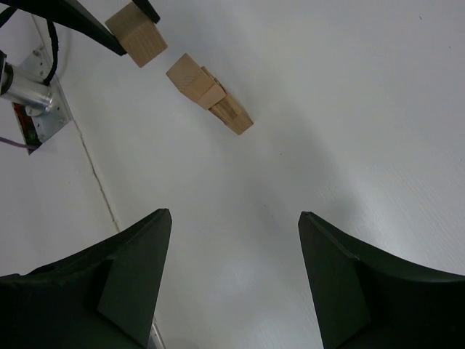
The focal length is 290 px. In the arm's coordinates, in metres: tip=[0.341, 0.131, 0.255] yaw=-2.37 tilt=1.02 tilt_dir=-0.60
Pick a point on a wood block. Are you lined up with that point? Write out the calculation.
Wood block: at (134, 30)
Going straight down, the gripper lands at: (294, 217)
Error right in the image ≈ -0.082 m
Error up in the image ≈ 0.138 m
Image right, in the arm's axes = (cos(yaw), sin(yaw)) = (cos(-2.37), sin(-2.37)) = (-0.717, -0.697)
Image up, in the arm's axes = (-sin(yaw), cos(yaw)) = (0.697, -0.717)
Move = error right × image right + error up × image up = -0.082 × (-0.717, -0.697) + 0.138 × (0.697, -0.717) = (0.155, -0.042) m
Target = tip + move = (0.341, 0.131) + (0.155, -0.042) = (0.496, 0.089) m
Distance to move = √(0.155² + (-0.042)²) = 0.161 m
Lined up (within 0.02 m)? 0.161 ≥ 0.02, so no
